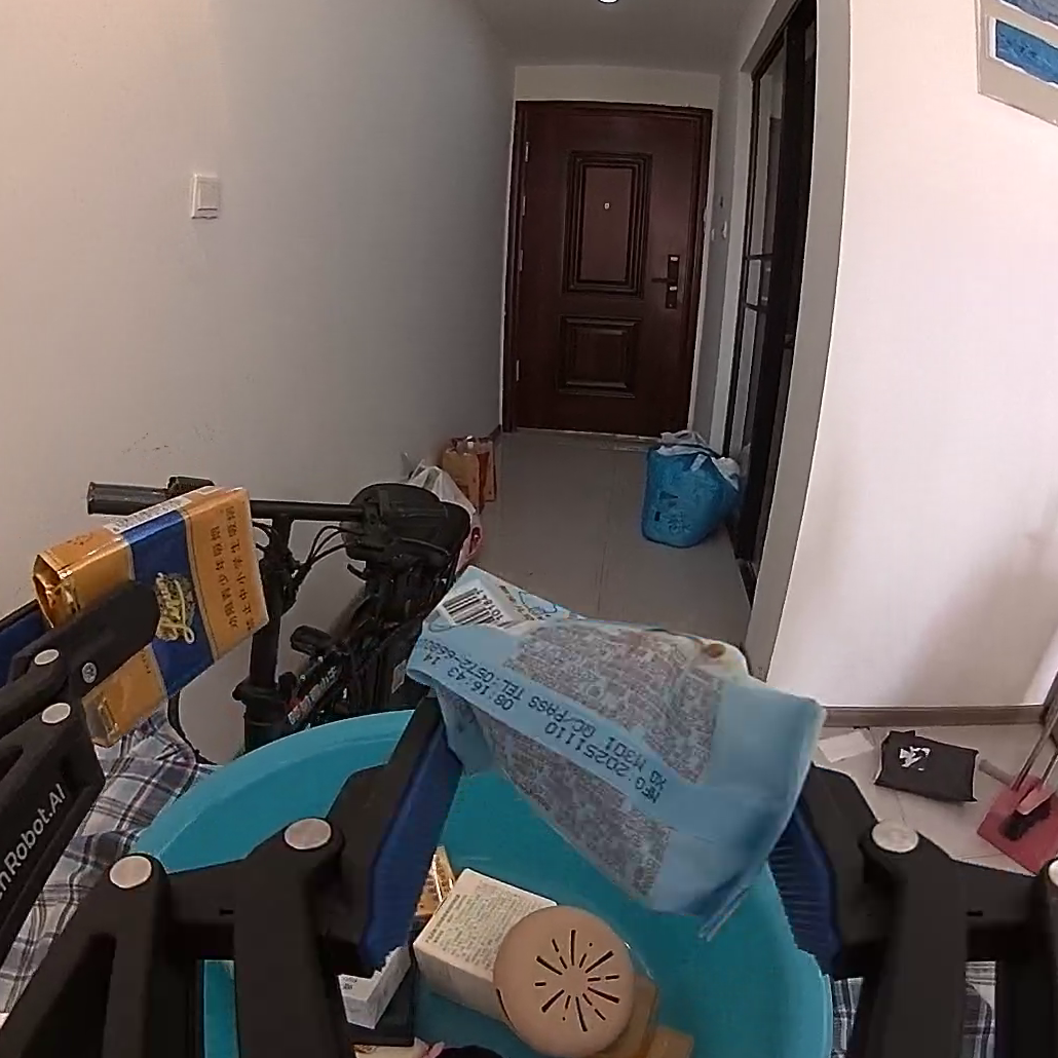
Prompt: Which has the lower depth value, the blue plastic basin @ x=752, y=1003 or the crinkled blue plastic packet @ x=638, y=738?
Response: The crinkled blue plastic packet is closer.

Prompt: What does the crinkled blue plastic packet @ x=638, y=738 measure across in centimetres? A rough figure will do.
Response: About 4 cm across.

